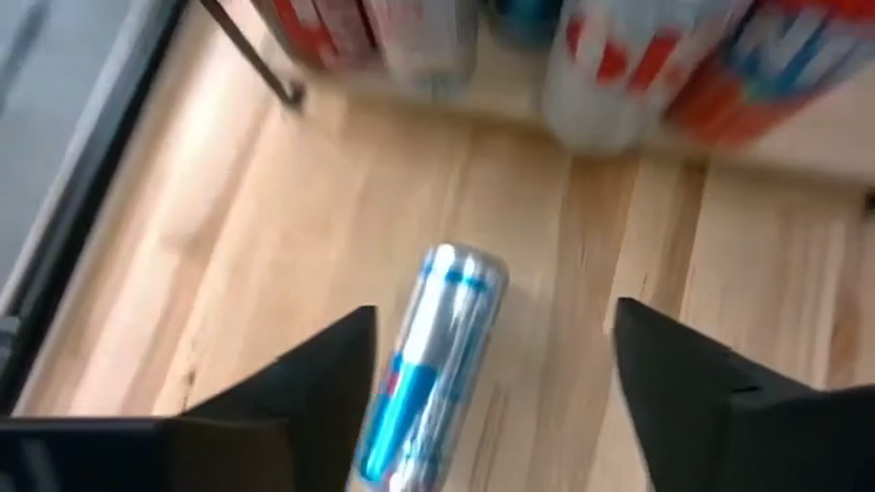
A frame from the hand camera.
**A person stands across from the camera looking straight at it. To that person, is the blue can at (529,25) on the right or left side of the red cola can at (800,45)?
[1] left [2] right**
[2] right

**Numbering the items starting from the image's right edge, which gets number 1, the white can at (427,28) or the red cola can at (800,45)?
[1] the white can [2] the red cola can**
[2] the red cola can

